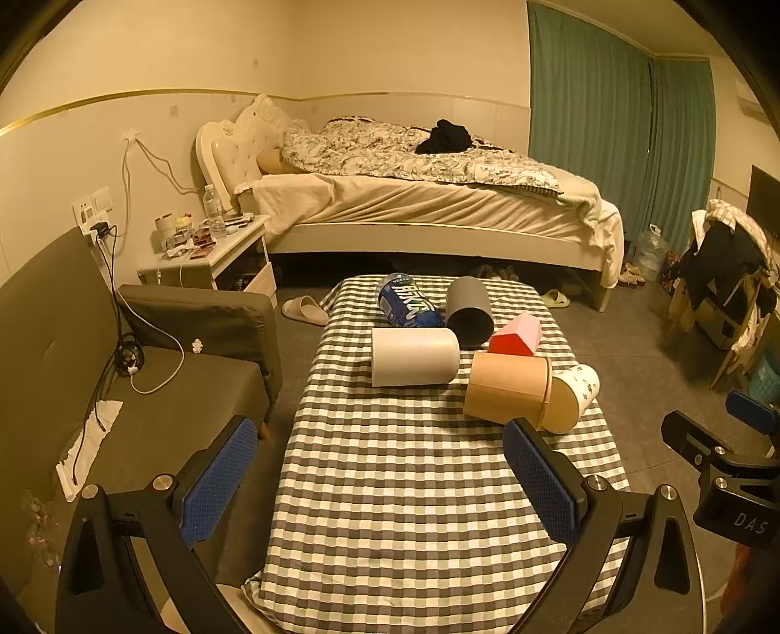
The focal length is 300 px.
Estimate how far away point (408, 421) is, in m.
0.333
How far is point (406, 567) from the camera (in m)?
0.203
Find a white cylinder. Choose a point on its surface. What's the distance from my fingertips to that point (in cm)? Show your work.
Where the fingertips would meet: at (378, 411), depth ≈ 13.1 cm
White cylinder: at (404, 355), depth ≈ 33.4 cm
Forward = object depth − fingertip depth = 33.4 − 13.1 = 20.3 cm
Right of the fingertips ≈ 2.9 cm
Down from the fingertips ≈ -1.0 cm
Straight-line distance = √(forward² + right² + down²) = √(20.3² + 2.9² + (-1.0)²) = 20.5 cm
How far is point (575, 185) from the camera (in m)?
1.087
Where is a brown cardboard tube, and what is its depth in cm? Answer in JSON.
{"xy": [507, 386], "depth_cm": 28.1}
